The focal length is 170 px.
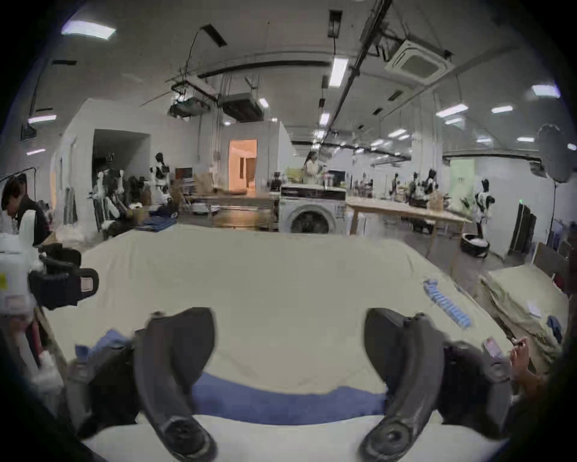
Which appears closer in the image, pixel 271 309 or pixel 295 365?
pixel 295 365

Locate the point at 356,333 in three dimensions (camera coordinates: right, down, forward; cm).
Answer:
(17.2, 25.7, 36.0)

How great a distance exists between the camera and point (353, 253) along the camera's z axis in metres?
0.831

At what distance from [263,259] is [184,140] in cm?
617.5

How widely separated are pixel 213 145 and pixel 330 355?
679.2 cm

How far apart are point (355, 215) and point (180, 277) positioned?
1421 mm

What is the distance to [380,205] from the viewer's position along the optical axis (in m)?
1.535

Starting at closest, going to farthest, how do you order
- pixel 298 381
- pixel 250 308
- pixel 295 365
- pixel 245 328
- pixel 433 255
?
pixel 298 381, pixel 295 365, pixel 245 328, pixel 250 308, pixel 433 255

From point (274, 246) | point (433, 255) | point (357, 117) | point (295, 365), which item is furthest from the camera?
point (357, 117)

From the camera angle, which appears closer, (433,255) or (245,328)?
(245,328)

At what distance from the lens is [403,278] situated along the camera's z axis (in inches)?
23.24

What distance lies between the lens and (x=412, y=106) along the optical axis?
4.263 metres

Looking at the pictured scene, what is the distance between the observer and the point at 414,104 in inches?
160.41

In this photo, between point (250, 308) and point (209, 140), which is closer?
point (250, 308)

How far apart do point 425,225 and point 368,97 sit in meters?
6.470

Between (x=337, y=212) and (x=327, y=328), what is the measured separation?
47.12 inches

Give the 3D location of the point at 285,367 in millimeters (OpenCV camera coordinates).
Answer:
(-5, 274, 273)

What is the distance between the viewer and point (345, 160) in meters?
7.638

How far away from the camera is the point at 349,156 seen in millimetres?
7572

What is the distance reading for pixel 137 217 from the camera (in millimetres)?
2281

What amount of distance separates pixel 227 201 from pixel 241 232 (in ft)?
2.258

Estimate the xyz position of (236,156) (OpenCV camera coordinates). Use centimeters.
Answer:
(-203.3, -292.0, 607.5)

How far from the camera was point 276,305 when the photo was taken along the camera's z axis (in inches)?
18.12
